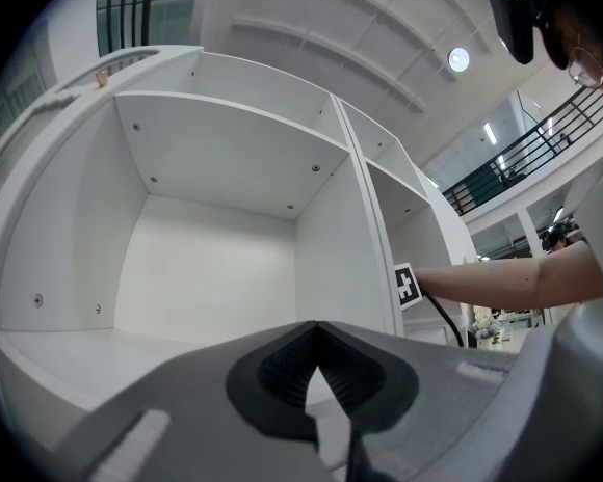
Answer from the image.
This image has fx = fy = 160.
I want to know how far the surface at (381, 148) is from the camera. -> 499 millimeters
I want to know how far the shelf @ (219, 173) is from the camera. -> 265 millimeters
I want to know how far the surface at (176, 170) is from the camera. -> 245 millimeters
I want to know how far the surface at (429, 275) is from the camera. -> 213 millimeters
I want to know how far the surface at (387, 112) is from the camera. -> 2827 millimeters
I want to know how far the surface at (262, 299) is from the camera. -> 318 millimeters
